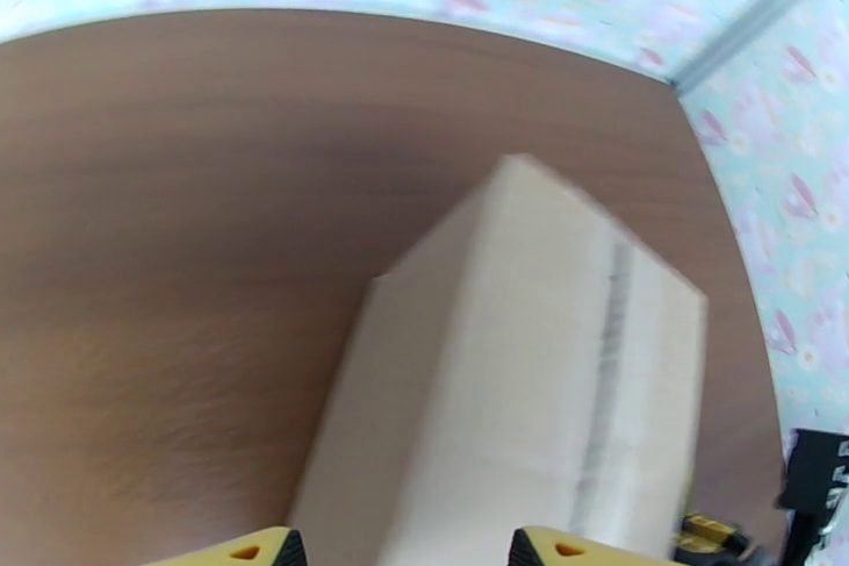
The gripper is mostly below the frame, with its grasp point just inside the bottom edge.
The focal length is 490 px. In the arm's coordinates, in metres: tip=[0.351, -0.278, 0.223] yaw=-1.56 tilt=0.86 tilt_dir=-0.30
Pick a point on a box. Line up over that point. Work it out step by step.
Box: pixel (520, 378)
Spot straight below the gripper: (295, 484)
Offset right in the image ≈ 0.053 m
Offset up in the image ≈ 0.044 m
Image right, in the arm's axes = (cos(yaw), sin(yaw)) = (cos(-1.56), sin(-1.56)) = (0.011, -1.000)
Image up, in the arm's axes = (-sin(yaw), cos(yaw)) = (1.000, 0.011)
Move = offset right × image right + offset up × image up = 0.053 × (0.011, -1.000) + 0.044 × (1.000, 0.011) = (0.045, -0.053) m
Goal = tip + move = (0.351, -0.278) + (0.045, -0.053) = (0.396, -0.331) m
Length of the move = √(0.045² + (-0.053)²) = 0.070 m
Lined up before moving (within 0.02 m)? 0.070 ≥ 0.02, so no
